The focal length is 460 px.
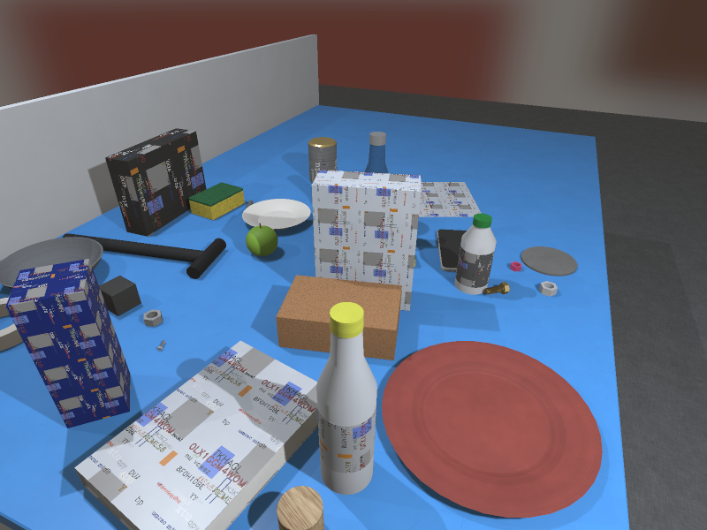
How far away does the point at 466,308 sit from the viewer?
783 mm

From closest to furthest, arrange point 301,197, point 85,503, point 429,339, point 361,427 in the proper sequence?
point 361,427
point 85,503
point 429,339
point 301,197

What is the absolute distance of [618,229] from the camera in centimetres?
241.3

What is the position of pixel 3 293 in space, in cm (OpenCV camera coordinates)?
(-61.5, 5.1, 80.9)

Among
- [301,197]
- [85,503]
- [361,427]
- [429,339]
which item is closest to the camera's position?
[361,427]

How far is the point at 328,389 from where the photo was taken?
1.416 feet

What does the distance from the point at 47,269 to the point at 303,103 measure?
1469 millimetres

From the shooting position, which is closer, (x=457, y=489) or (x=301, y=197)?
(x=457, y=489)

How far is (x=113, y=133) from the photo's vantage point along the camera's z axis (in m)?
1.053

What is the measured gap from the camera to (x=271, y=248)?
0.899 m

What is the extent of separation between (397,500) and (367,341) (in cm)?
22.2

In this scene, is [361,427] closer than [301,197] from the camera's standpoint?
Yes

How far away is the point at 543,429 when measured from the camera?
1.879 feet

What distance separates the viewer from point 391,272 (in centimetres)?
73.9

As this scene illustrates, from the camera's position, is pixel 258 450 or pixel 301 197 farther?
pixel 301 197

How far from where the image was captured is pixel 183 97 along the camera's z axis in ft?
4.030

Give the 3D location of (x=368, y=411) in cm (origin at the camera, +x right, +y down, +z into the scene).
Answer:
(1.5, 14.1, 44.3)

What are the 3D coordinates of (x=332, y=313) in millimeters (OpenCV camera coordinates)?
(-18, 42, 403)

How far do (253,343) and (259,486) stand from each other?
0.795 ft

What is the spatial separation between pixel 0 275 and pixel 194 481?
0.591 m

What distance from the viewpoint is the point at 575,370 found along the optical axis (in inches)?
26.13

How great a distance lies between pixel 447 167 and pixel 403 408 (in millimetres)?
914

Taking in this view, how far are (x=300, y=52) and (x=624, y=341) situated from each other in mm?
1607
